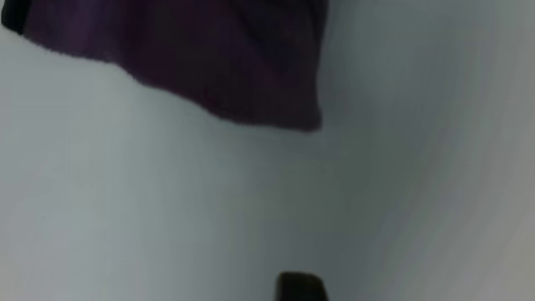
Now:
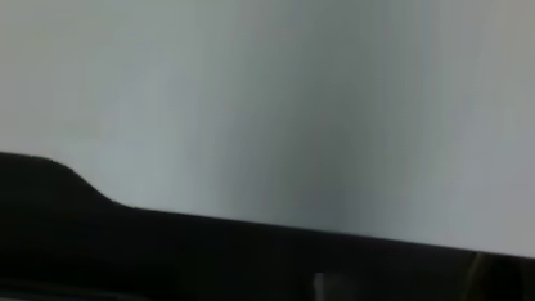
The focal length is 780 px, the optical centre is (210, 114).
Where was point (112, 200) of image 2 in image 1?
out of view
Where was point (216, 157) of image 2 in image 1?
out of view
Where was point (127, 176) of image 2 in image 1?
out of view
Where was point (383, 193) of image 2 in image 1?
out of view
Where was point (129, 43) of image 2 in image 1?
out of view
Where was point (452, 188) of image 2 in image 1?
out of view
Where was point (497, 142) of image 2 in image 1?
out of view
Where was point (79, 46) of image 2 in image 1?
out of view
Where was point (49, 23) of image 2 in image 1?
out of view
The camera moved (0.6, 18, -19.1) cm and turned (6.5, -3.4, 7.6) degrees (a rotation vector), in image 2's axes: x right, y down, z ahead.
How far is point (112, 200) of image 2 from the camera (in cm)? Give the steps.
In image 1: out of view, so can't triangulate
Estimated depth ≈ 50.1 cm
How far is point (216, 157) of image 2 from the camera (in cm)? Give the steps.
In image 1: out of view, so can't triangulate
Estimated depth ≈ 50.0 cm
